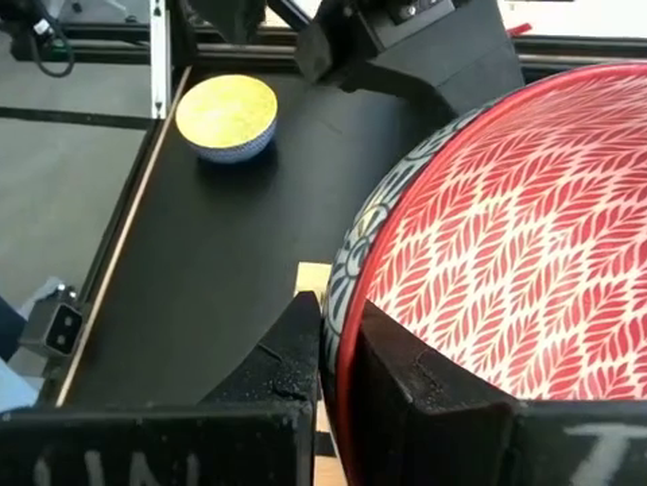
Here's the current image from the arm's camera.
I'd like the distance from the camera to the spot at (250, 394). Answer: 0.060 m.
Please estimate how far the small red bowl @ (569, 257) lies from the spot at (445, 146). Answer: 0.075 m.
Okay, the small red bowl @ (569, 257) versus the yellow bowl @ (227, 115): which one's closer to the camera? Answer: The small red bowl.
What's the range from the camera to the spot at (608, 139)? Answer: 0.121 m.
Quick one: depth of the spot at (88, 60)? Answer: 0.620 m.
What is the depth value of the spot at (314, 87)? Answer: 0.600 m.
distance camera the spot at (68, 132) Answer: 1.585 m.
